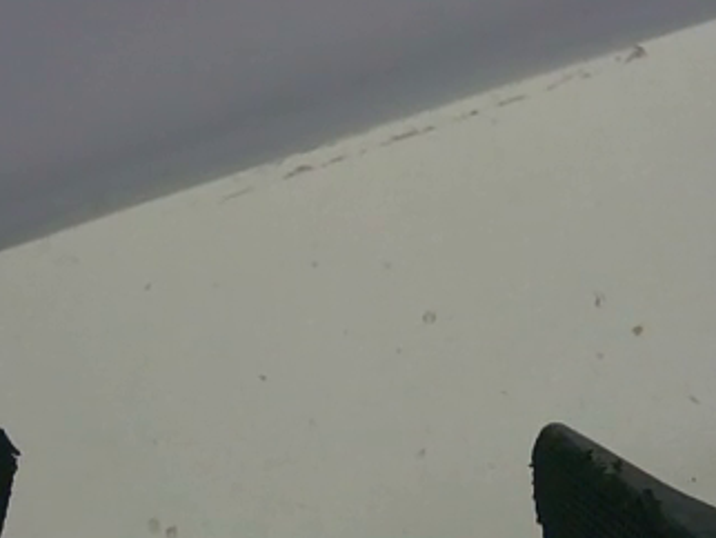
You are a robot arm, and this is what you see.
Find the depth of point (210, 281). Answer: Close to 53.3 cm.
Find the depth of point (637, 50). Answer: Close to 58.9 cm.
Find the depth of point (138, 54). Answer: Close to 55.6 cm.
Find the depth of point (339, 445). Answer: Close to 44.3 cm.
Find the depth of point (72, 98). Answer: Close to 56.7 cm.
